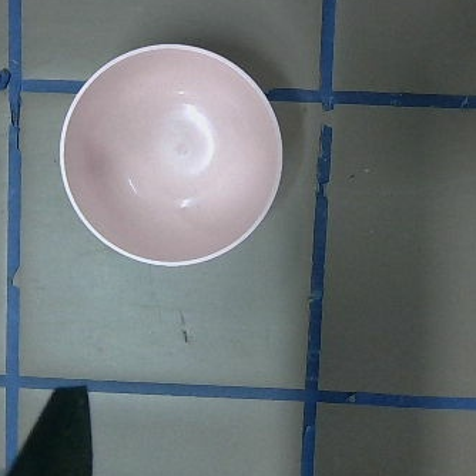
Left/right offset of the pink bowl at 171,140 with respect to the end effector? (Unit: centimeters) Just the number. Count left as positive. 6.1
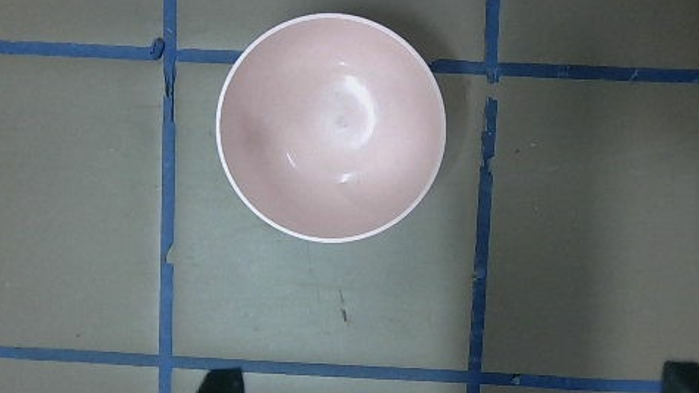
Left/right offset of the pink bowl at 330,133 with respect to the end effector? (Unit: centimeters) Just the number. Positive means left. 6.1
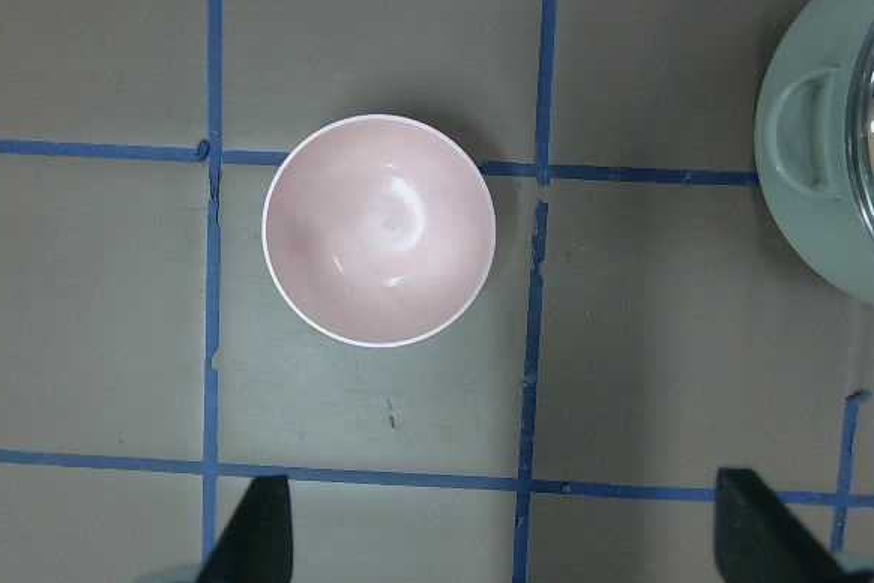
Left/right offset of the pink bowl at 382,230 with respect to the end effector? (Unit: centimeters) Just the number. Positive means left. 5.8
